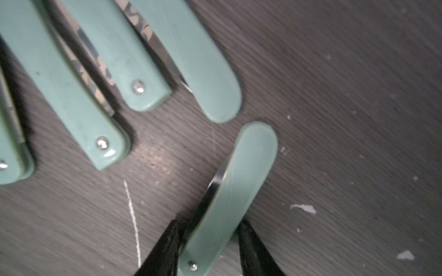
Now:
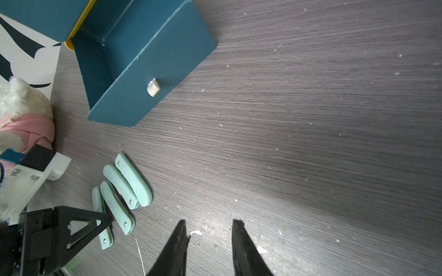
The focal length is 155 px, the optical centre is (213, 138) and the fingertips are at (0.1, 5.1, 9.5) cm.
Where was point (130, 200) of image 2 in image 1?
[137, 80]
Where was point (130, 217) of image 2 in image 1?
[120, 130]
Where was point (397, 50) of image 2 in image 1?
out of view
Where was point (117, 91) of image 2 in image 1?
out of view
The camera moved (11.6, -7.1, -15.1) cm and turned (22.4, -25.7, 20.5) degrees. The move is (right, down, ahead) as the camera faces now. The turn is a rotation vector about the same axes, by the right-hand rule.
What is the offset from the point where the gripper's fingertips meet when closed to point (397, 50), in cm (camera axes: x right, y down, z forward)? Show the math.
In image 1: out of view, so can't triangulate
Depth by eye ≈ 12.7 cm
Right of the camera ≈ 15.1 cm
Down from the camera ≈ -6.8 cm
From the fingertips = (right, down, depth) - fingertips = (15.1, -6.8, 12.7) - (0.1, 5.1, 9.5) = (15.0, -11.9, 3.2) cm
If I closed now, would that point be between the fingertips? no
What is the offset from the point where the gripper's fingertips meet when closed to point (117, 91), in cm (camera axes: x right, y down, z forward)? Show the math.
In image 1: out of view, so can't triangulate
Depth by eye ≈ 18.6 cm
Right of the camera ≈ -11.6 cm
Down from the camera ≈ -5.3 cm
From the fingertips = (right, down, depth) - fingertips = (-11.6, -5.3, 18.6) - (0.1, 5.1, 9.5) = (-11.7, -10.4, 9.1) cm
If I closed now, would that point be between the fingertips? no
